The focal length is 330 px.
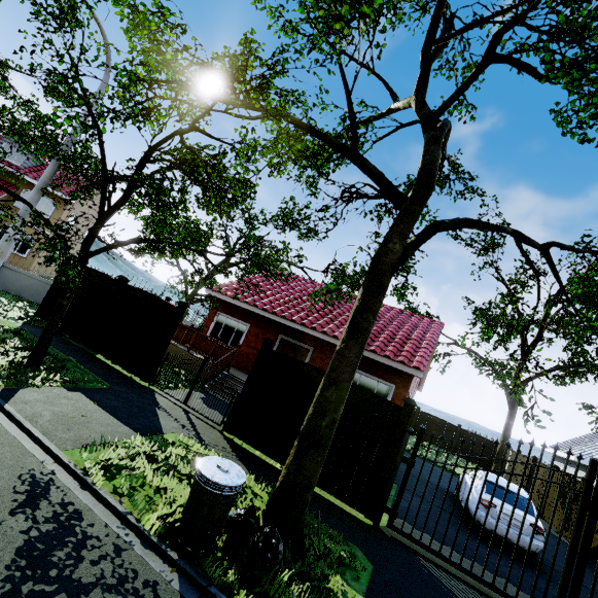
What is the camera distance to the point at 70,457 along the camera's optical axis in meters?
4.97

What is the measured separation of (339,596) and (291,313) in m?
10.9

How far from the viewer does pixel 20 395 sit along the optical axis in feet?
20.1

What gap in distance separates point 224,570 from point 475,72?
375 inches

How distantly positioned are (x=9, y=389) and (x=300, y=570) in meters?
6.00

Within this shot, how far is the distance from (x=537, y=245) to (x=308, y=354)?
29.6 feet

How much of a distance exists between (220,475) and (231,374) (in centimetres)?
893

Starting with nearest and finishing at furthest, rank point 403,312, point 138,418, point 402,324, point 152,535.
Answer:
point 152,535 → point 138,418 → point 402,324 → point 403,312

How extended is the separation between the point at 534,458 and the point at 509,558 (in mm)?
14086

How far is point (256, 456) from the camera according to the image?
792cm

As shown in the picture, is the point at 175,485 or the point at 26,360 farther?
the point at 26,360

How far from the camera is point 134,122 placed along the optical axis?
22.8 ft

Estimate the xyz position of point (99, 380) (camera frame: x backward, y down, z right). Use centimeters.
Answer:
(-848, 207, -509)

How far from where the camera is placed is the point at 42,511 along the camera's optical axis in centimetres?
375

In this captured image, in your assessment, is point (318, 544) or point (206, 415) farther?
point (206, 415)

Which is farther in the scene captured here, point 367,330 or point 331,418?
point 367,330

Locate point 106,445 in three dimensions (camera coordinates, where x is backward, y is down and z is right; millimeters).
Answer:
(-5667, 2486, -3272)

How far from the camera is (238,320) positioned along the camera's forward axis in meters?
15.8

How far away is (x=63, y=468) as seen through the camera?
4.66 metres

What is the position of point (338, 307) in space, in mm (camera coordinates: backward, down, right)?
(-16832, 412, 2017)

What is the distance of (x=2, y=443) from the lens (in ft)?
15.2

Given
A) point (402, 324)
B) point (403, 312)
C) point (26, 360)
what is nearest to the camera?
point (26, 360)

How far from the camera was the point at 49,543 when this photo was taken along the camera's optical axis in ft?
11.0
